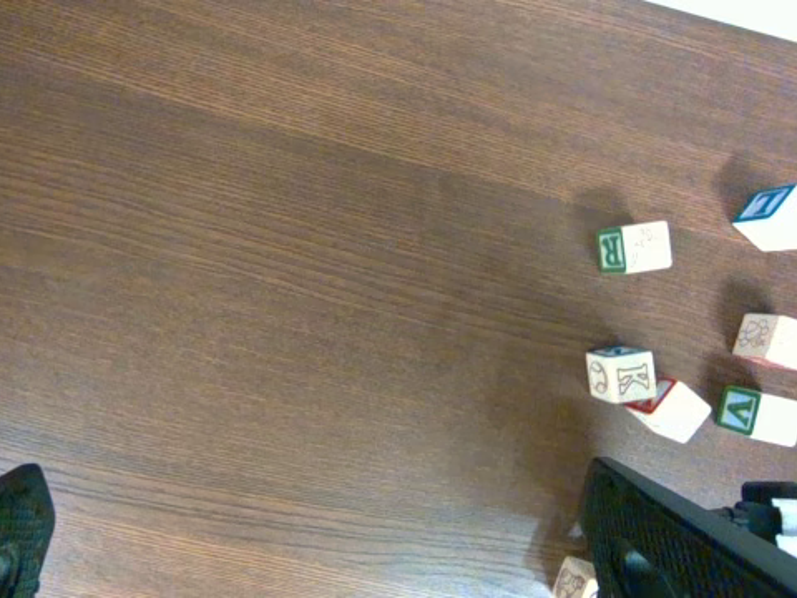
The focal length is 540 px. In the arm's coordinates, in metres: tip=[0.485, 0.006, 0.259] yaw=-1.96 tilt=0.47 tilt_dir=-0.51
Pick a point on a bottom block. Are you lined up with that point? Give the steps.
Bottom block: at (762, 416)
Spot straight below the gripper: (293, 352)
Gap right in the picture ≈ 0.308 m
Gap up in the picture ≈ -0.037 m
Picture right, in the arm's axes = (cos(yaw), sin(yaw)) = (cos(-1.96), sin(-1.96)) = (-0.379, -0.925)
Picture up, in the arm's axes = (-sin(yaw), cos(yaw)) = (0.925, -0.379)
Move = gap right × picture right + gap up × picture up = 0.308 × (-0.379, -0.925) + (-0.037) × (0.925, -0.379) = (-0.151, -0.271) m
Goal = tip + move = (0.485, 0.006) + (-0.151, -0.271) = (0.334, -0.265) m
Length of the move = √((-0.151)² + (-0.271)²) = 0.310 m
Lined up (within 0.02 m)? 0.310 ≥ 0.02, so no
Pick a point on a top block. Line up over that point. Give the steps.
Top block: at (781, 218)
Spot straight below the gripper: (293, 352)
Gap right in the picture ≈ 0.314 m
Gap up in the picture ≈ 0.092 m
Picture right, in the arm's axes = (cos(yaw), sin(yaw)) = (cos(-1.96), sin(-1.96)) = (-0.379, -0.925)
Picture up, in the arm's axes = (-sin(yaw), cos(yaw)) = (0.925, -0.379)
Move = gap right × picture right + gap up × picture up = 0.314 × (-0.379, -0.925) + 0.092 × (0.925, -0.379) = (-0.034, -0.325) m
Goal = tip + move = (0.485, 0.006) + (-0.034, -0.325) = (0.451, -0.319) m
Length of the move = √((-0.034)² + (-0.325)²) = 0.327 m
Lined up already (within 0.02 m)? 0.327 ≥ 0.02, so no
